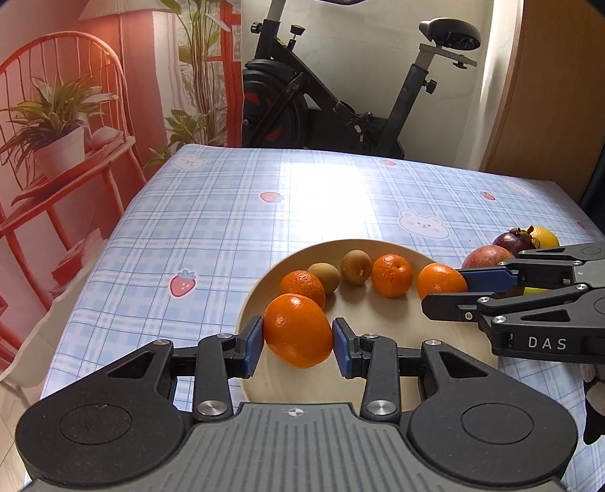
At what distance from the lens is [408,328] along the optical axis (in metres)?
0.214

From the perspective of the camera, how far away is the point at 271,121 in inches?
43.30

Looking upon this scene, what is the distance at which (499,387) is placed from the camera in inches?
2.21

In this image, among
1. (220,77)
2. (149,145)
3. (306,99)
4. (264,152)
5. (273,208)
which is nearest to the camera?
(273,208)

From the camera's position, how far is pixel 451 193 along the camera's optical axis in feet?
1.291

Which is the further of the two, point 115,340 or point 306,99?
point 306,99

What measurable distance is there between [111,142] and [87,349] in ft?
2.010

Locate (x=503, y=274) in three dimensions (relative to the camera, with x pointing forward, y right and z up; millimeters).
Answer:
(166, 142, -19)

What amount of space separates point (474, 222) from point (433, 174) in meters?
0.131

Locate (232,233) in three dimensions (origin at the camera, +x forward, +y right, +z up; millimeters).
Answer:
(294, -73, 13)

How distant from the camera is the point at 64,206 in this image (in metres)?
0.503

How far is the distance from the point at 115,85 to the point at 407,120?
1.157 m

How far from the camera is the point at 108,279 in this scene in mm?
236

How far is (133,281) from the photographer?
0.239m

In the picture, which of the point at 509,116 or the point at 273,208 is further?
the point at 509,116

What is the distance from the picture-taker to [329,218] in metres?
0.323

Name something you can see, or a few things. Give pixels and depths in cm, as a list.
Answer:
- exercise bike (321, 92): 97.2 cm
- cream plate (379, 248): 25.2 cm
- tangerine (298, 341): 12.9 cm

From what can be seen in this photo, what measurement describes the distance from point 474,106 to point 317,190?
1015mm
